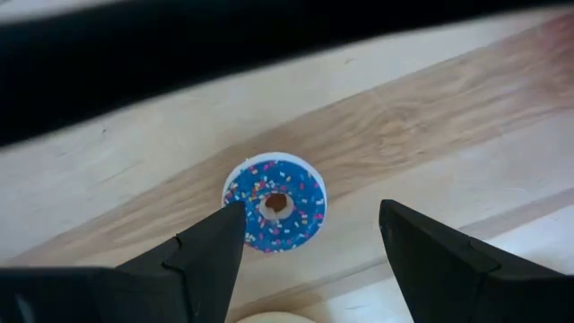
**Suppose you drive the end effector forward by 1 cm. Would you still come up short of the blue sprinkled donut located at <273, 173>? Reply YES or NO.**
YES

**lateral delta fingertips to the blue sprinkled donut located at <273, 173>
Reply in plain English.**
Measured left/right from the fingertips, the blue sprinkled donut located at <273, 173> sits 1.7 cm left.

